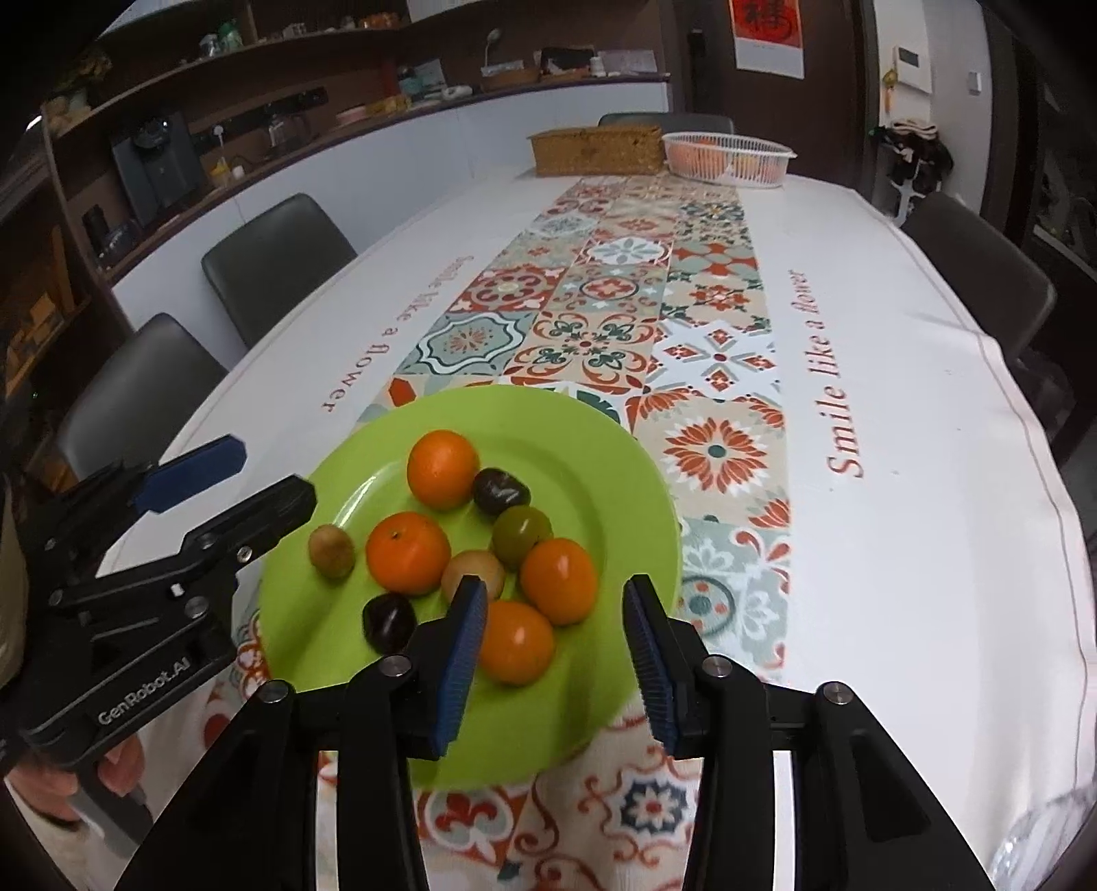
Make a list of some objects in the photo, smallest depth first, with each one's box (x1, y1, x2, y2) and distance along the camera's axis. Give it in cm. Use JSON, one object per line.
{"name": "orange fruit", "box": [479, 601, 555, 686], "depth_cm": 14.9}
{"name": "orange fruit", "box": [519, 538, 599, 626], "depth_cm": 16.1}
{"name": "orange fruit", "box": [365, 511, 450, 596], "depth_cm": 17.7}
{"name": "green olive fruit", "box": [491, 505, 553, 571], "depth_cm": 17.9}
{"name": "orange fruit", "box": [407, 430, 480, 511], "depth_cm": 20.5}
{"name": "green plate", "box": [259, 385, 680, 789], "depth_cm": 20.5}
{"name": "white plastic basket", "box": [662, 132, 797, 188], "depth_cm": 54.9}
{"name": "brown wicker basket", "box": [530, 125, 664, 175], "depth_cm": 62.9}
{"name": "dark gray chair", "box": [202, 193, 357, 348], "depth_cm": 73.2}
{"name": "dark gray chair", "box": [599, 112, 734, 134], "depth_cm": 75.9}

